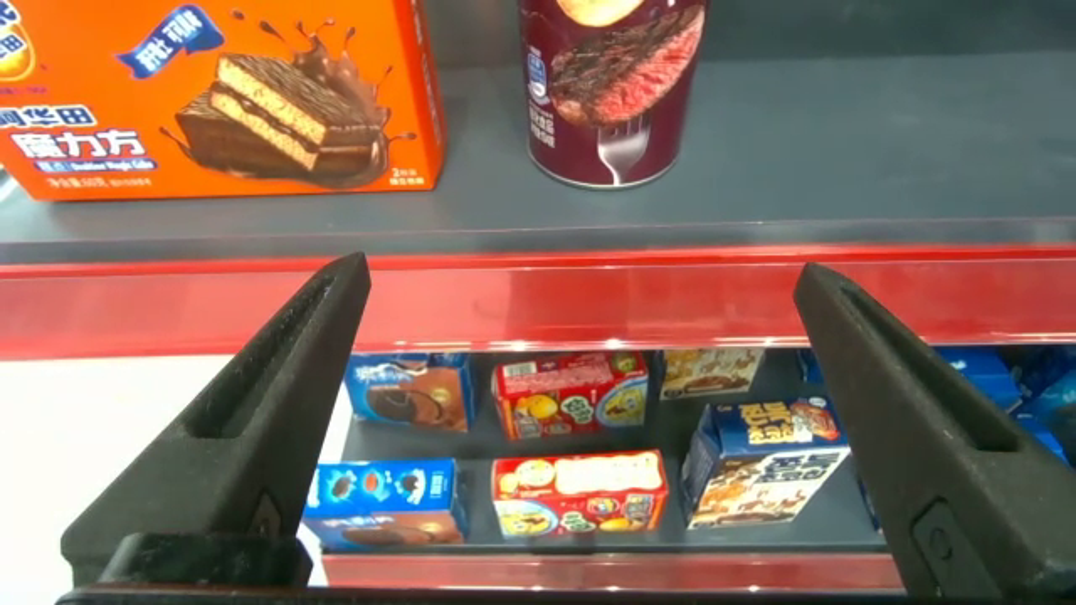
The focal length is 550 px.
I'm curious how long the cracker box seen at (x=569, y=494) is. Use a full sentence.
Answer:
Along its longest axis, the cracker box seen at (x=569, y=494) measures 14.9 cm.
